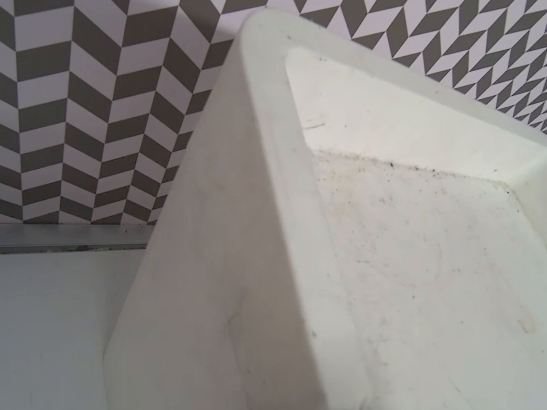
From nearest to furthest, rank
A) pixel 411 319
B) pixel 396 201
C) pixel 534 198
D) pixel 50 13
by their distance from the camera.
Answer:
pixel 411 319 < pixel 396 201 < pixel 50 13 < pixel 534 198

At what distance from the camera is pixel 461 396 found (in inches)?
5.37

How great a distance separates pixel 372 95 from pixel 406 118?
2.9 centimetres

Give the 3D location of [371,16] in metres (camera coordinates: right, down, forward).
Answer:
(0.078, -0.135, 0.282)

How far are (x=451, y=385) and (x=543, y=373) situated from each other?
67 mm

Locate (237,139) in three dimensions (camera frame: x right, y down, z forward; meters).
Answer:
(-0.011, -0.019, 0.120)

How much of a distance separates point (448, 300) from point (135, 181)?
279 mm

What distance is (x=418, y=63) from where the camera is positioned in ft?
1.102

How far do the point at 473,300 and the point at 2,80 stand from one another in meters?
0.297

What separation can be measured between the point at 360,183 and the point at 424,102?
0.150 feet

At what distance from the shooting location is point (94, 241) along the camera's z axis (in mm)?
352

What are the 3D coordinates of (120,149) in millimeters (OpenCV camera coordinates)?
(-121, -40, 306)

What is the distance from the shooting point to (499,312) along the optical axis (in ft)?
0.574

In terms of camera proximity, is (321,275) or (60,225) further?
(60,225)

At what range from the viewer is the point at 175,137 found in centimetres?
31.2

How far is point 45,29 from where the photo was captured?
0.734 feet

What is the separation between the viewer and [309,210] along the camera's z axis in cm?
10.4

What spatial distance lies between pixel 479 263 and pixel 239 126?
0.156 m

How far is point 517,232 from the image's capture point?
229 mm

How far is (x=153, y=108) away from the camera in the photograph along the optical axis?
285 millimetres

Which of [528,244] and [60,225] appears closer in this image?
[528,244]

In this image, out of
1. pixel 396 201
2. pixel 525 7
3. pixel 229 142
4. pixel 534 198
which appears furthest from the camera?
pixel 525 7
